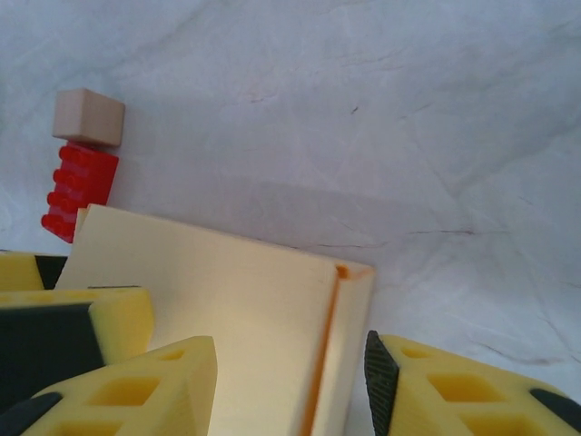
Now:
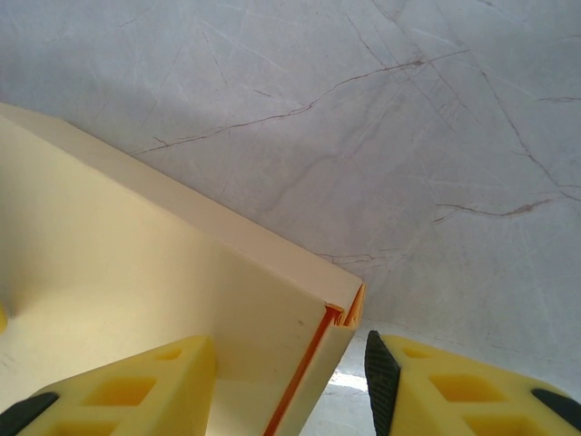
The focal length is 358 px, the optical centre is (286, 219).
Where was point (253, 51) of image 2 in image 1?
[344, 194]
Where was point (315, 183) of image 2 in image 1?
[378, 303]
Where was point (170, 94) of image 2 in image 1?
[275, 209]
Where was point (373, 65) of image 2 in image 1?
[435, 226]
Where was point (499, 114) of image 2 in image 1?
[528, 285]
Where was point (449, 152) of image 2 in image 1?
[486, 304]
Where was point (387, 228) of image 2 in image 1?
hidden
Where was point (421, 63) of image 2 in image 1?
[472, 233]
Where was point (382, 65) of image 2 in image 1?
[442, 228]
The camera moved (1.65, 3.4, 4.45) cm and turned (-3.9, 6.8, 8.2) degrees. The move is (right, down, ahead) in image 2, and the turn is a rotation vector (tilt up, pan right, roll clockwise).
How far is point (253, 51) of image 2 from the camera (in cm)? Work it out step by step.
Same point in image 1: (344, 194)
Lens distortion: small
Corrected for the turn = (344, 194) rotated by (3.9, -6.8, -8.2) degrees = (296, 165)
Parallax in y = 165 - 51 = 114 px
Pixels from centre = 165 - 219 = -54 px
Depth = (focal length * move down - pixels from centre * move ahead) / parallax = (358 * 3.4 - (-54) * 4.45) / 114 = (1217.2 - (-240.3)) / 114 = 1457.5 / 114 = 12.8 cm
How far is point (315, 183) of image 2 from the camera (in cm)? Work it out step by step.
Same point in image 1: (378, 303)
Lens distortion: small
Corrected for the turn = (378, 303) rotated by (3.9, -6.8, -8.2) degrees = (342, 266)
Parallax in y = 266 - 183 = 83 px
Pixels from centre = 266 - 219 = 47 px
Depth = (focal length * move down - pixels from centre * move ahead) / parallax = (358 * 3.4 - 47 * 4.45) / 83 = (1217.2 - 209.15) / 83 = 1008.05 / 83 = 12.1 cm
